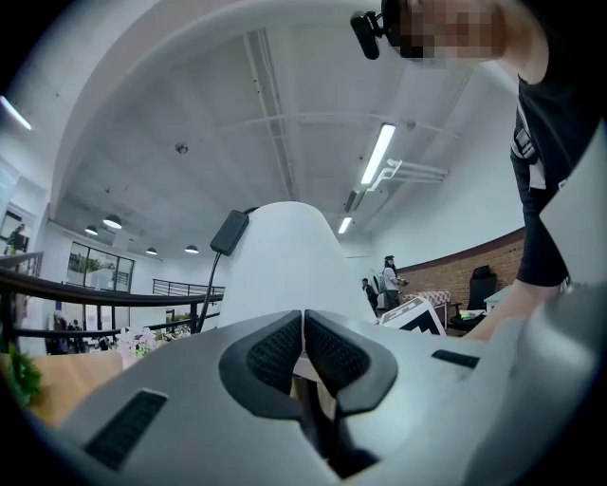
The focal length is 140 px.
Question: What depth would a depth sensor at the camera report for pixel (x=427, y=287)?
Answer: Approx. 2.93 m.

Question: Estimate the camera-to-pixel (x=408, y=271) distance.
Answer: Approx. 3.70 m.

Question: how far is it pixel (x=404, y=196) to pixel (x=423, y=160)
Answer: Approx. 1.30 m.

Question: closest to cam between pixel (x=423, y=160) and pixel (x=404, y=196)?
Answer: Pixel (x=423, y=160).

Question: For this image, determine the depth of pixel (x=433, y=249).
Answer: Approx. 2.68 m.

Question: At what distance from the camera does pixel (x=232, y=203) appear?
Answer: Approx. 4.51 m.

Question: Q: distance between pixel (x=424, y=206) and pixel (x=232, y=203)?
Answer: Approx. 5.59 m.

